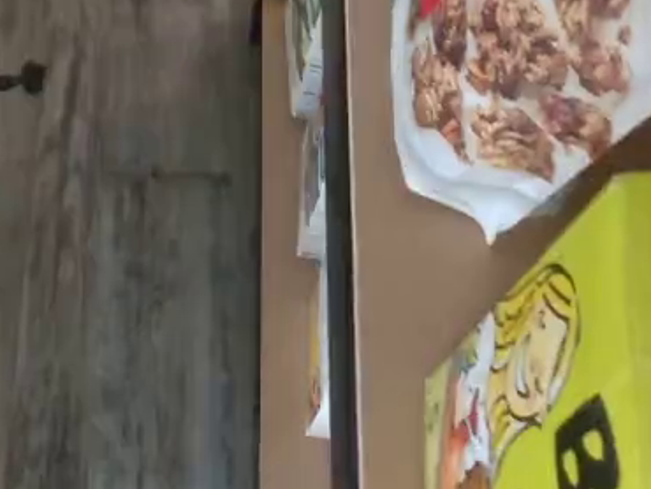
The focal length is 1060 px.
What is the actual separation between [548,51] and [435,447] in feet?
0.383

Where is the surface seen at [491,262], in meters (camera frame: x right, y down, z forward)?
(0.056, 0.006, 0.352)

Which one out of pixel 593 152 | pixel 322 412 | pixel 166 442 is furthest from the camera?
pixel 166 442

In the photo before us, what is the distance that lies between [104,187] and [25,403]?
0.785ft

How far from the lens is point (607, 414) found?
0.186 m

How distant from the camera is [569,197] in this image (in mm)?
361

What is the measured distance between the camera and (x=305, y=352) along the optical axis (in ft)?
3.352

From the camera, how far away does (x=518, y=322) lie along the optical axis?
0.242 meters

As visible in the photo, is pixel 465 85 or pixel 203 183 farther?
pixel 203 183

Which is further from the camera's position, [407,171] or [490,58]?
[407,171]

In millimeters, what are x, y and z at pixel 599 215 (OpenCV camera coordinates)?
(53, -6, 201)

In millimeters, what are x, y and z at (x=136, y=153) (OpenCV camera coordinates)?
(-202, -97, 1163)

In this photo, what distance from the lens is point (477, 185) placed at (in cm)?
33.4

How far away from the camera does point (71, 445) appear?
1.032 m

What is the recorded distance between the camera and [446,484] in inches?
11.33

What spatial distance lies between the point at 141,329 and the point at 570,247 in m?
0.905

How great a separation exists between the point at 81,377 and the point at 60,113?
29.8 centimetres

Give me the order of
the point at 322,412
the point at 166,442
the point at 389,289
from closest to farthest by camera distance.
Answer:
the point at 389,289
the point at 322,412
the point at 166,442

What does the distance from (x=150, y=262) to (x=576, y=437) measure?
37.23 inches

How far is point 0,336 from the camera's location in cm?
106.8

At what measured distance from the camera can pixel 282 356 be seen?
1.018m

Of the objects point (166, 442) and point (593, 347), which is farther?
point (166, 442)

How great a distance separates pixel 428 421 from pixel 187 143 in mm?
889
